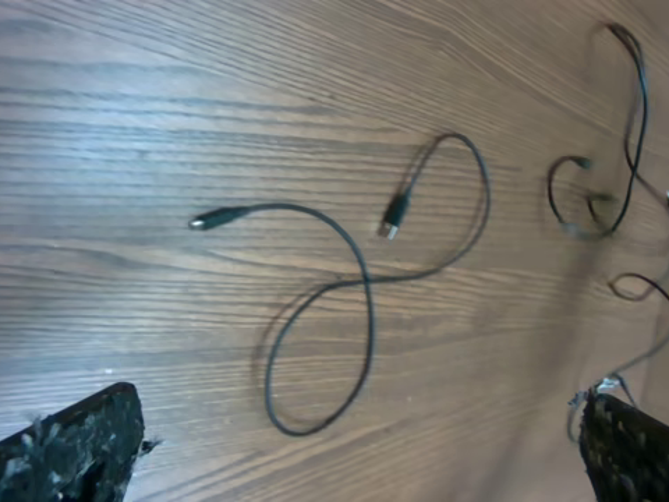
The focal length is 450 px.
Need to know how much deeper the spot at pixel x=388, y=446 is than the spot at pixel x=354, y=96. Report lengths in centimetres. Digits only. 8.7
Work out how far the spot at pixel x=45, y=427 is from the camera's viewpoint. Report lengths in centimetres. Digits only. 7.4
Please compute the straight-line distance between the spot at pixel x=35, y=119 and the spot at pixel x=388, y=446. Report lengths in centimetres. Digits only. 40.4
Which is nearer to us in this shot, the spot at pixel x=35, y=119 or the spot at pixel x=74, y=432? spot at pixel x=74, y=432
